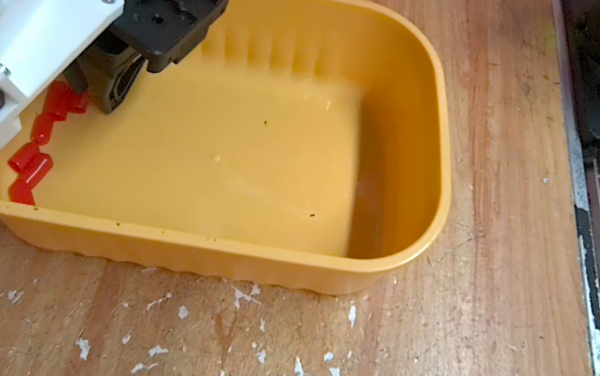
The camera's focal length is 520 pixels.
Query: What's the depth of the point at [353, 101] in this frame?
Result: 14.1 inches.
Query: Is the point at [212, 368] more than 21 inches from where the picture was taken?
Result: Nope.
Query: Camera-to-point at [469, 35] range?
Result: 16.3 inches.
Query: If I'm looking through this camera, how far away is the point at [72, 132]?
Result: 12.3 inches.
Query: Less than 30 inches from the camera: is that where the point at [348, 25] is?
Result: Yep.
